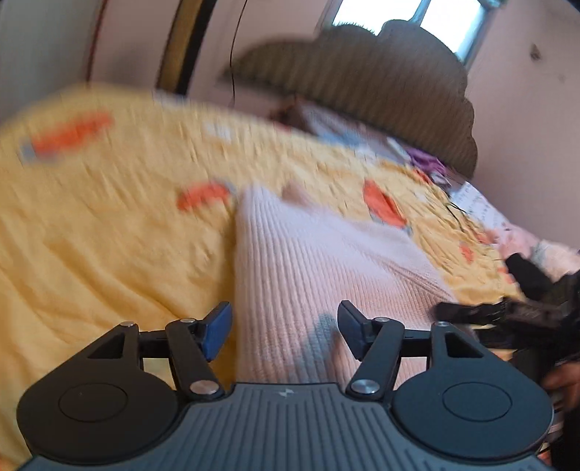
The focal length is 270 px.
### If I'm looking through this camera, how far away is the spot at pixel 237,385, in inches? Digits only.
2.3

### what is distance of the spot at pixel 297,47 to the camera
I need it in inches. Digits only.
46.0

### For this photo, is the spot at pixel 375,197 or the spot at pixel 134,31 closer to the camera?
spot at pixel 375,197

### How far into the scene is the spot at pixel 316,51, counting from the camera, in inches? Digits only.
47.2

